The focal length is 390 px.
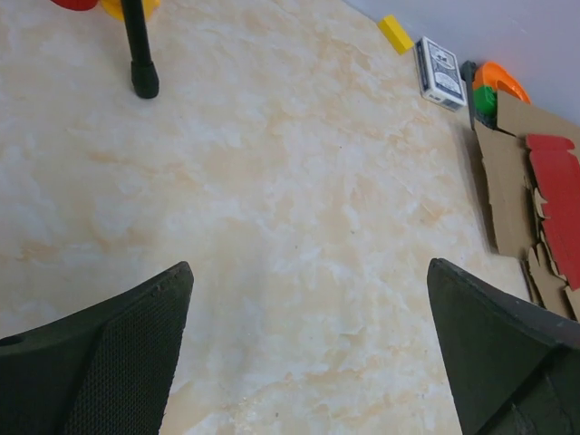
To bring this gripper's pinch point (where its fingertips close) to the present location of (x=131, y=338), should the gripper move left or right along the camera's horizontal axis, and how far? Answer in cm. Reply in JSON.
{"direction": "left", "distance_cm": 4.8}

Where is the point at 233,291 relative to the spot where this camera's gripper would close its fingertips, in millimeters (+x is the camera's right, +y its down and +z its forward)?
(-48, 33, 133)

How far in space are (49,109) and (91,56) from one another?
55 mm

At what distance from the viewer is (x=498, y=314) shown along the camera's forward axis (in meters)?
0.09

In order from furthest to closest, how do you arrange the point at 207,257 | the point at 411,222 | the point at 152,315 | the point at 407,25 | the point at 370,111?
the point at 407,25 > the point at 370,111 > the point at 411,222 > the point at 207,257 > the point at 152,315

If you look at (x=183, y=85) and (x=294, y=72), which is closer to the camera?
(x=183, y=85)

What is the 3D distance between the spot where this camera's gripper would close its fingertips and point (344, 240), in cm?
20.4

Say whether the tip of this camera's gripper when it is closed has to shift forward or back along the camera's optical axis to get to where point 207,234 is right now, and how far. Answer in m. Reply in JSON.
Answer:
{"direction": "forward", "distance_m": 0.138}

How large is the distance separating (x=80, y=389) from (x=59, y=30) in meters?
0.29

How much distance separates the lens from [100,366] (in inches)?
3.40

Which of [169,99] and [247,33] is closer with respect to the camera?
[169,99]

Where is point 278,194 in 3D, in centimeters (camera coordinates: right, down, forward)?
(-0.9, -1.9, 33.0)

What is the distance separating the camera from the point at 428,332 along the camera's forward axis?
36.1 cm

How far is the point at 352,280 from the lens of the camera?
13.32 inches

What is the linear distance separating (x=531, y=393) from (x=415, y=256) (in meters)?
0.32

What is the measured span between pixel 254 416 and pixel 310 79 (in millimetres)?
309

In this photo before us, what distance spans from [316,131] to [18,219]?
0.25m

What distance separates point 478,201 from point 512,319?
0.43 metres

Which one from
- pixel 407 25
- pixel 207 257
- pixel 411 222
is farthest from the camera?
pixel 407 25

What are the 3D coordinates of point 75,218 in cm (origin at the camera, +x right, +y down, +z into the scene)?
(-13.2, 0.1, 24.8)

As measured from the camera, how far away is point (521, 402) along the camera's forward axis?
8.1 cm

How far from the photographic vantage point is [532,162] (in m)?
0.53

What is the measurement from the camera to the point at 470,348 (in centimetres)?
10.7

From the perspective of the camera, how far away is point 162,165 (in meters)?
0.29

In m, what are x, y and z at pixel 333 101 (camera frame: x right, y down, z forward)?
(0.046, -0.120, 0.404)

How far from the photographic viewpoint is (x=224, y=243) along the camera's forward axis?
290mm

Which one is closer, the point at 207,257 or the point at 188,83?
the point at 207,257
